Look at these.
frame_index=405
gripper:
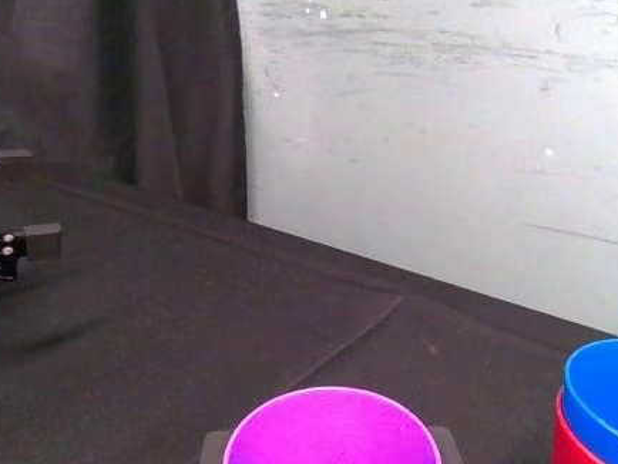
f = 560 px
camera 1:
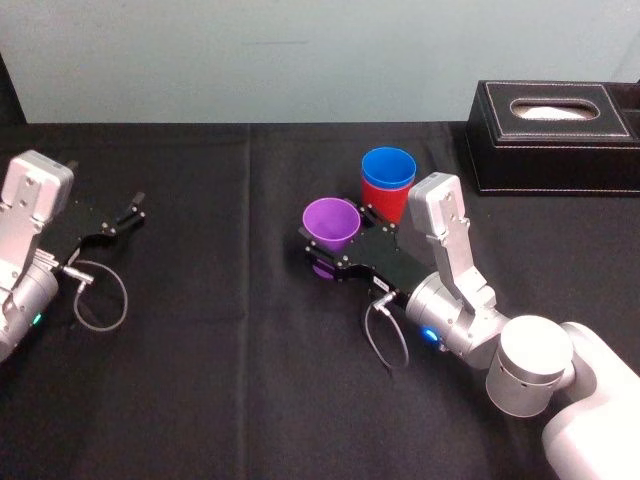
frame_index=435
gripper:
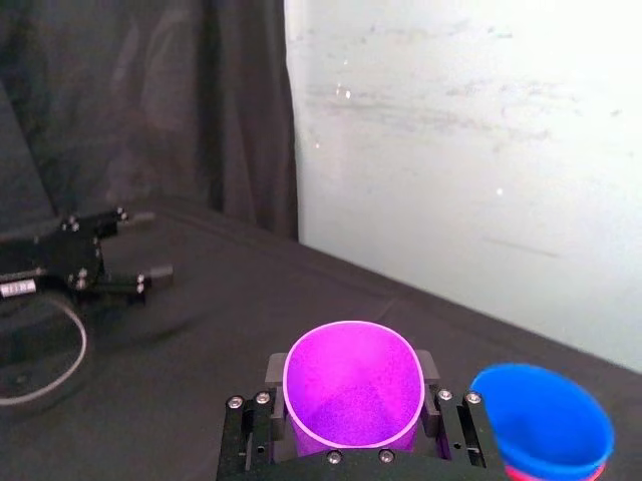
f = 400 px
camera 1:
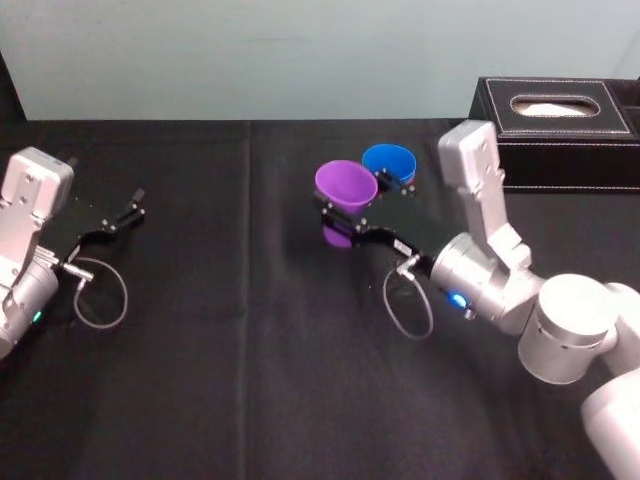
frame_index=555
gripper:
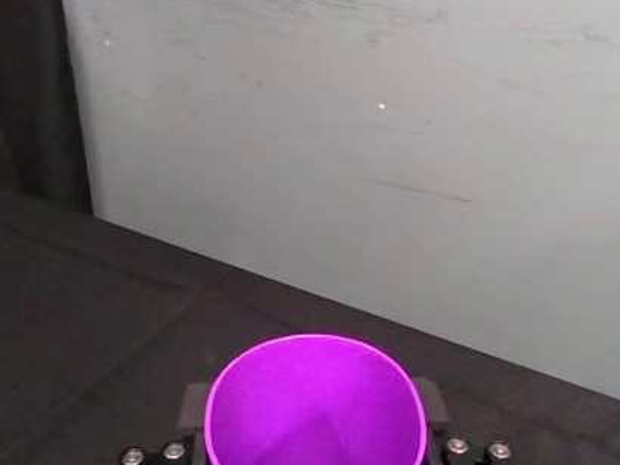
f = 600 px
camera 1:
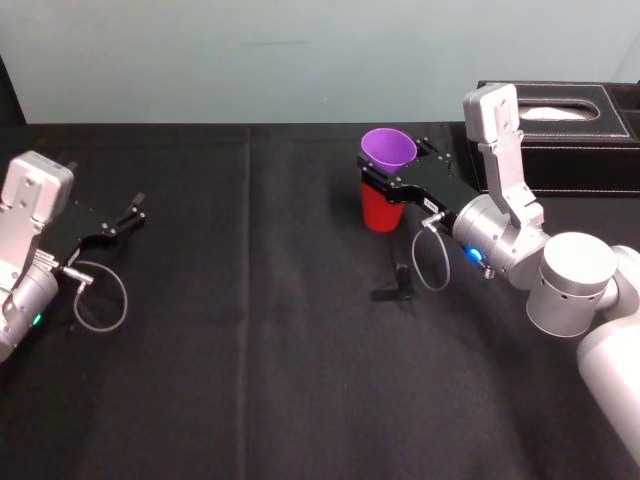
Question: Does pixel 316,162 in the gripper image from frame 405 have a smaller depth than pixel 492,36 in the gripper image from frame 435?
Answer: no

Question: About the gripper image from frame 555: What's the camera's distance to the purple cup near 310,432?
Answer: 8 inches

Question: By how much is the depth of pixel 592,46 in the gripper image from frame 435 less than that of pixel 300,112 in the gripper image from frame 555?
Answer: 7 inches

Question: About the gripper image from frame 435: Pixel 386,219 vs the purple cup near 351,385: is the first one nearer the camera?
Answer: no

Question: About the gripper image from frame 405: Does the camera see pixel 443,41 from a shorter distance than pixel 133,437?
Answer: no

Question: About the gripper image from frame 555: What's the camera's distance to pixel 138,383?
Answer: 13 inches

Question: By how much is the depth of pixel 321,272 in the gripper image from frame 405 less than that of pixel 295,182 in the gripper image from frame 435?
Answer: 17 inches

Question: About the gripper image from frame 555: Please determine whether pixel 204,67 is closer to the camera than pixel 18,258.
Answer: no

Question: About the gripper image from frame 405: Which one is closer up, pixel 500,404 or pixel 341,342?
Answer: pixel 500,404

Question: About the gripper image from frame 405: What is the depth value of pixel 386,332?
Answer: 15 inches

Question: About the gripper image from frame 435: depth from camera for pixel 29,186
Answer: 26 inches

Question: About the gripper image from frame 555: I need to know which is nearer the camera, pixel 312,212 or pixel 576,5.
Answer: pixel 576,5

